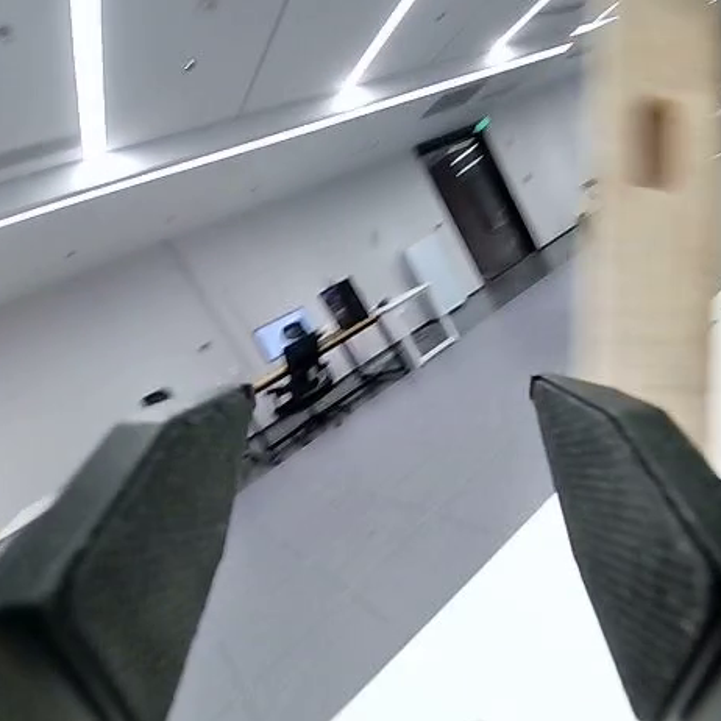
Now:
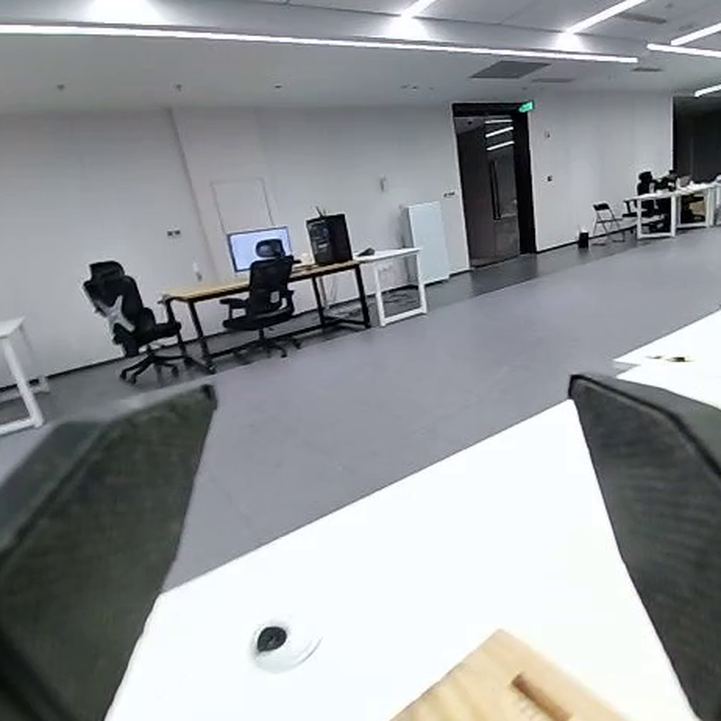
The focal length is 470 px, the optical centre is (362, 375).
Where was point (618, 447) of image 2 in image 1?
on the gripper
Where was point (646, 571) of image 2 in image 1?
on the gripper
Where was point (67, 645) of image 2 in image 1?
on the gripper
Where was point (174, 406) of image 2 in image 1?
on the gripper
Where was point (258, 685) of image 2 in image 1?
out of view
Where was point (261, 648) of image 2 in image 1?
out of view
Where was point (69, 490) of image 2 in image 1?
on the gripper
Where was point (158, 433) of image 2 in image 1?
on the gripper
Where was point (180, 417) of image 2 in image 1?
on the gripper
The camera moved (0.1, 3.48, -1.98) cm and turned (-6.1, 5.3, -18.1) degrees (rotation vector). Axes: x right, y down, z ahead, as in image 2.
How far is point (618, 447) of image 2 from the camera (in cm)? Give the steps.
Same point in image 1: it moves with the camera, so can't triangulate
Depth by eye ≈ 8.1 cm
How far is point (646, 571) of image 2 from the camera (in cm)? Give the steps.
Same point in image 1: it moves with the camera, so can't triangulate
Depth by eye ≈ 7.4 cm
